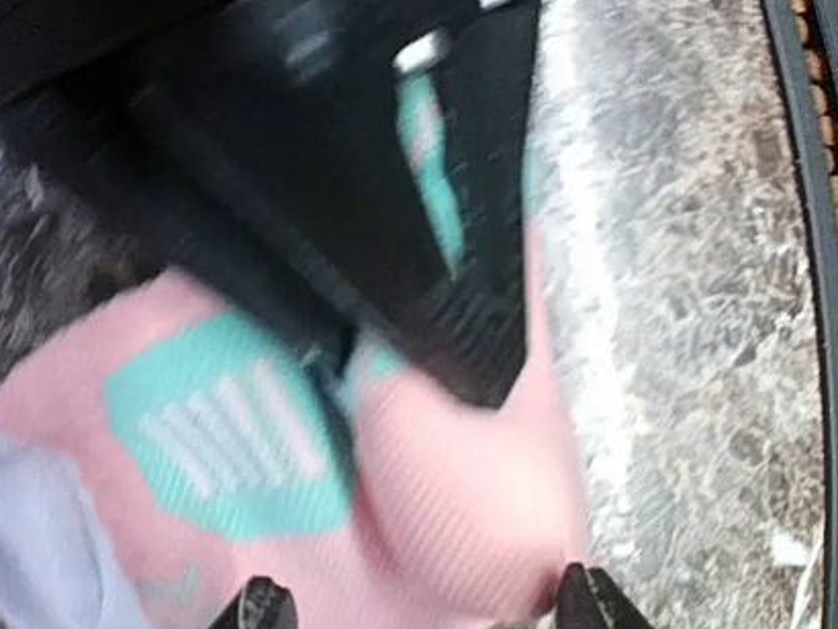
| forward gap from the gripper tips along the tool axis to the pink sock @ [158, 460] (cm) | 2.9 |
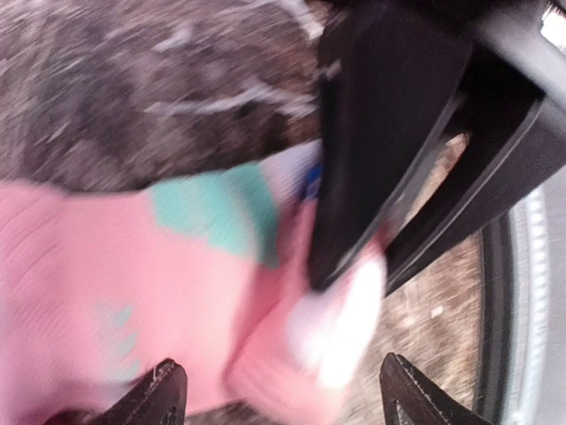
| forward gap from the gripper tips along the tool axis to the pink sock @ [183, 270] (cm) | 2.0 |
